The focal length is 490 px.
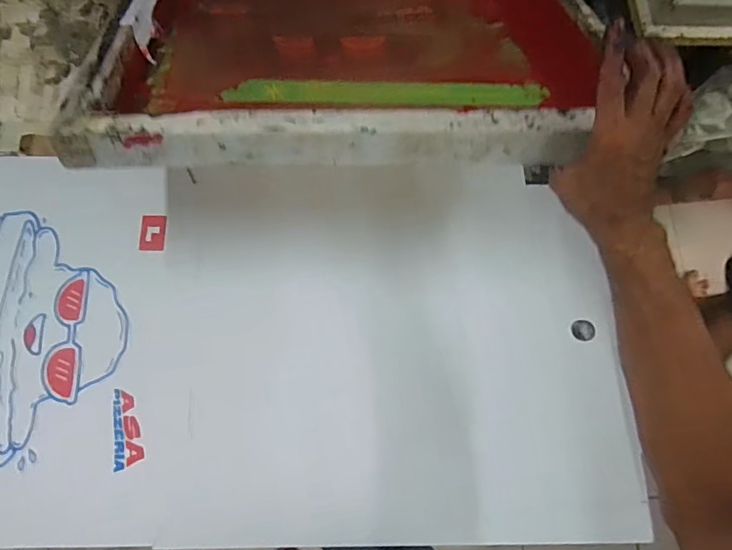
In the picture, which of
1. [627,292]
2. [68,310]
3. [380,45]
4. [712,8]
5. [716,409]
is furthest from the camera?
[712,8]

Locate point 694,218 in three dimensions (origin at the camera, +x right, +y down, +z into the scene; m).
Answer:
(0.939, -0.155, 1.545)

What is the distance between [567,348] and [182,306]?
1.526 ft

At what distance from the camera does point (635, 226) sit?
44.0 cm

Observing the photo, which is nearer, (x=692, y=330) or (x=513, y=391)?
(x=692, y=330)

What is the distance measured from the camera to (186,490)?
502mm

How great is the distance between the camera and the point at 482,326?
0.622 metres

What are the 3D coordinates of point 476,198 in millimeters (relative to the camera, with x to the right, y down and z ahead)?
(137, -96, 654)

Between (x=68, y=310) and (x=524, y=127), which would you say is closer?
(x=524, y=127)

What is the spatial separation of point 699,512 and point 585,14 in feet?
1.690

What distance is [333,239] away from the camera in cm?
63.1

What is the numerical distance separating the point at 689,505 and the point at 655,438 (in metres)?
0.050

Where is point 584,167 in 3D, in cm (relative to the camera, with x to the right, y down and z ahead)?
(18.5, -9.0, 45.1)

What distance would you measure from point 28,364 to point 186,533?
0.859 feet

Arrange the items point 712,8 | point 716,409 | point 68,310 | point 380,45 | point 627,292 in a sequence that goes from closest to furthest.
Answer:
point 716,409 < point 627,292 < point 68,310 < point 380,45 < point 712,8

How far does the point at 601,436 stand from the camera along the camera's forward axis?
57.3cm

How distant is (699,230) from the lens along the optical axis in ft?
5.077

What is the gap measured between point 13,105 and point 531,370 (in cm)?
74.6

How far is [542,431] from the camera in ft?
1.893

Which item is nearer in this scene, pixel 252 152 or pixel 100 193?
pixel 252 152

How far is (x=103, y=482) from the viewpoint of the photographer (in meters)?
0.485

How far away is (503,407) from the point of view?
0.590 meters

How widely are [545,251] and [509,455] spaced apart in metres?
0.257
